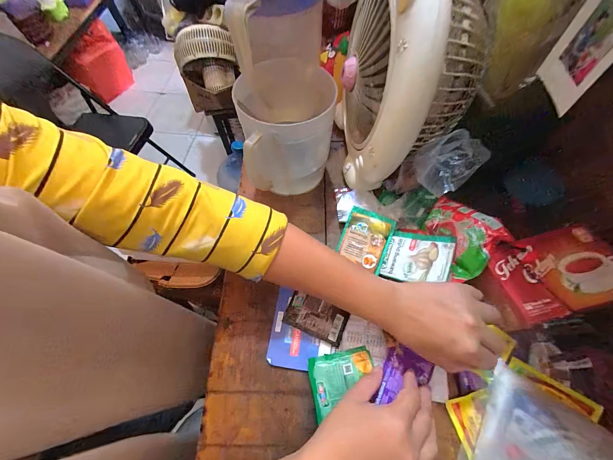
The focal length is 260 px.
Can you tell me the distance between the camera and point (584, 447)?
20.2 cm

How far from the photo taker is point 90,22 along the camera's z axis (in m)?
1.53

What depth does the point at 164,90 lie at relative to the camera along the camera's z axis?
1931 millimetres

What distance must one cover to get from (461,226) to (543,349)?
160 mm

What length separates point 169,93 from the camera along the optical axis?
1.92 metres

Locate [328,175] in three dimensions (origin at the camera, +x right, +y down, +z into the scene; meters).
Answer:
(0.038, -0.092, 0.443)

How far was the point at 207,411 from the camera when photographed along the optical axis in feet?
0.95

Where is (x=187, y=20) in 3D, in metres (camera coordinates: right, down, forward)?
(-0.395, -0.695, 0.868)

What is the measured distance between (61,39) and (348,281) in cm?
215.4

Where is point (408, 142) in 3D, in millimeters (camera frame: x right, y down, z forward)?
(117, -100, 300)

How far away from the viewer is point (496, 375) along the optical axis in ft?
0.92

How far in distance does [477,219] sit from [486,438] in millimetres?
220

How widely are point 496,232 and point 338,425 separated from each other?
25.4 cm

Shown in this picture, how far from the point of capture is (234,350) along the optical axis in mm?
320

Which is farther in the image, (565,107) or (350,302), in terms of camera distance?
(350,302)

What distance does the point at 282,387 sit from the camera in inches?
11.79

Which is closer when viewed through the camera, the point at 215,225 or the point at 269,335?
the point at 215,225

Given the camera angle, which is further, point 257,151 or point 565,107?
point 257,151

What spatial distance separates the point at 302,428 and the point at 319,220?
0.26m

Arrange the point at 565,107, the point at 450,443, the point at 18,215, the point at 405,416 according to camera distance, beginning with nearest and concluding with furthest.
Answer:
the point at 18,215 < the point at 565,107 < the point at 405,416 < the point at 450,443

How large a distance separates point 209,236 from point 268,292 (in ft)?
0.44

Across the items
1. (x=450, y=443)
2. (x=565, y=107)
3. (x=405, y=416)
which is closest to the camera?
(x=565, y=107)

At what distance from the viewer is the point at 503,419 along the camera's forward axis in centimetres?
24.9
